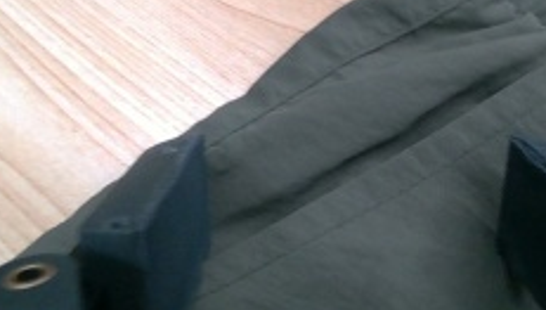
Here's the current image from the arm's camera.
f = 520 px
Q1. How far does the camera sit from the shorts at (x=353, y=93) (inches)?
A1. 4.1 in.

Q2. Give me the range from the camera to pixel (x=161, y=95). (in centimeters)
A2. 12.9 cm.

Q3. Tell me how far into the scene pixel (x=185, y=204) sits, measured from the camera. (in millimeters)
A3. 84 mm.

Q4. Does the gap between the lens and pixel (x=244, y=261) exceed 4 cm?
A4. Yes.

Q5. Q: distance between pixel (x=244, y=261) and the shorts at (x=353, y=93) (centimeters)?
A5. 4.0 cm.

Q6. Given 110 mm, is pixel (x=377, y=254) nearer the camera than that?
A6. Yes.

